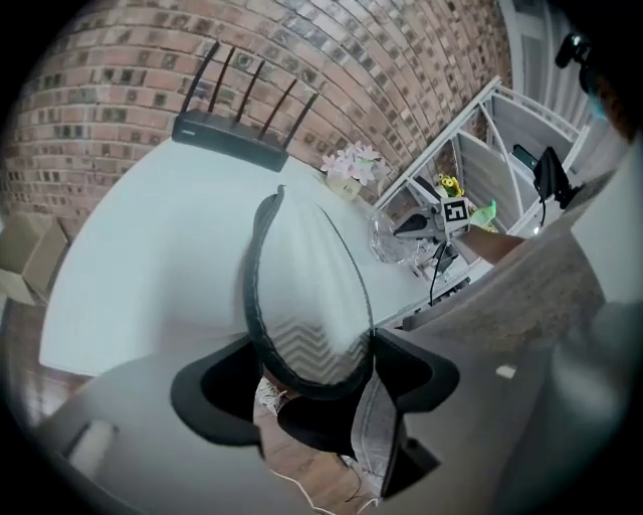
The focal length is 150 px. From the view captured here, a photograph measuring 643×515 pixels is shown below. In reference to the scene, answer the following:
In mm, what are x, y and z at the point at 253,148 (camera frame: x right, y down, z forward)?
(-135, -222, 258)

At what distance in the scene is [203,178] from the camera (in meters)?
0.173

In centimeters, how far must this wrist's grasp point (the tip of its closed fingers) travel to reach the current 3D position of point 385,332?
4.1

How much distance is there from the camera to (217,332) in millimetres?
94

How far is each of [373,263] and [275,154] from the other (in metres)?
0.322

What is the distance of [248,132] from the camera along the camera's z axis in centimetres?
28.2

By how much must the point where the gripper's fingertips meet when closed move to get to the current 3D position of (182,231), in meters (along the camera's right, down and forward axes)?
(-0.141, -0.077, 0.007)

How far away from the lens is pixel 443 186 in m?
0.670

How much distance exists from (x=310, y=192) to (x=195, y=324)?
0.362 metres

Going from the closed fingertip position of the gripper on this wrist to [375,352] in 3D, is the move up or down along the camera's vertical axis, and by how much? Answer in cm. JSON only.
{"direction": "down", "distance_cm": 2.0}

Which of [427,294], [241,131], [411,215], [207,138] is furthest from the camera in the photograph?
[427,294]

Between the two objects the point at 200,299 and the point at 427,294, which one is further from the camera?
the point at 427,294

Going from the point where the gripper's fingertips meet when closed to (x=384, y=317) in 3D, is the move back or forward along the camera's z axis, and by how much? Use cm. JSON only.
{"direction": "forward", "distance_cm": 10.6}

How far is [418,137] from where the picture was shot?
0.583 metres

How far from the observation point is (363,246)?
0.343 metres

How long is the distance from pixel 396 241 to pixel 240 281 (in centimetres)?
40.6

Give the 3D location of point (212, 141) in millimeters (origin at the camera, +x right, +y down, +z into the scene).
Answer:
(-203, -218, 209)

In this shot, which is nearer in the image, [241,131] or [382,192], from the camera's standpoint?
[241,131]

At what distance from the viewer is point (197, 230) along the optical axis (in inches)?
5.05

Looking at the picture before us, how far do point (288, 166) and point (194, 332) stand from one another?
46.6 cm

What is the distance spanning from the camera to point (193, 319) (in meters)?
0.087

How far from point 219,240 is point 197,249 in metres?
0.025

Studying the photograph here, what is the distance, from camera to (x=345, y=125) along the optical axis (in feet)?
1.564

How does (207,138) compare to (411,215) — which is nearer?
(207,138)

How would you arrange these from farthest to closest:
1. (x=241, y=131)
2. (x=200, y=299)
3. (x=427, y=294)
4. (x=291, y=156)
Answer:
(x=291, y=156)
(x=427, y=294)
(x=241, y=131)
(x=200, y=299)

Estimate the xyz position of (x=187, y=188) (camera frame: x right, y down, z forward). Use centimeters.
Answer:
(-16.8, -8.6, 14.6)

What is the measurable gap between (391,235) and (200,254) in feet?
1.383
